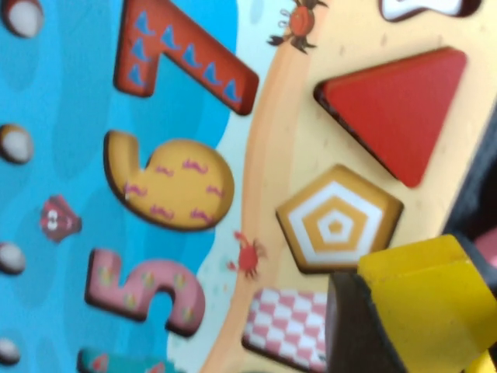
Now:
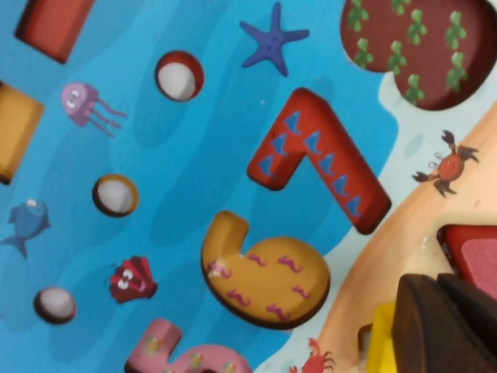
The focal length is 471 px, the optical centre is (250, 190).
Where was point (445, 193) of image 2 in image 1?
[305, 49]
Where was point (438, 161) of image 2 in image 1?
[286, 18]
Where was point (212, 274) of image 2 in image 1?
[129, 196]
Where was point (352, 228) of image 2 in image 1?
[231, 113]
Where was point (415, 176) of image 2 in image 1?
[270, 42]
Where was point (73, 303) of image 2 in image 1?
[19, 252]
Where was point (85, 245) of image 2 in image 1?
[7, 197]
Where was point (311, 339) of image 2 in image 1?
[235, 232]
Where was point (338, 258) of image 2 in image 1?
[230, 146]
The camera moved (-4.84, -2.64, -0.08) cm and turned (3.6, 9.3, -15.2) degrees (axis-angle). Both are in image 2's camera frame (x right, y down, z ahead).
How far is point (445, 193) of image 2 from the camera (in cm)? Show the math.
Same point in image 1: (305, 49)
Lens distortion: small
Corrected for the turn = (305, 49) rotated by (-3.6, -9.3, 15.2) degrees = (259, 91)
Shift in x = 259 − 445 = -186 px
Pixels from centre = 259 − 250 = 9 px
Depth = (focal length × move right − pixels from centre × move ahead) ÷ shift = (471 × (-4.84) − 9 × (-0.08)) ÷ (-186) = (-2279.64 − (-0.72)) ÷ (-186) = -2278.92 ÷ (-186) = 12.3 cm
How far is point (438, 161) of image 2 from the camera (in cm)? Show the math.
Same point in image 1: (286, 18)
Lens distortion: small
Corrected for the turn = (286, 18) rotated by (-3.6, -9.3, 15.2) degrees = (249, 57)
Shift in x = 249 − 438 = -189 px
Pixels from centre = 249 − 250 = -1 px
Depth = (focal length × move right − pixels from centre × move ahead) ÷ shift = (471 × (-4.84) − (-1) × (-0.08)) ÷ (-189) = (-2279.64 − 0.08) ÷ (-189) = -2279.72 ÷ (-189) = 12.1 cm
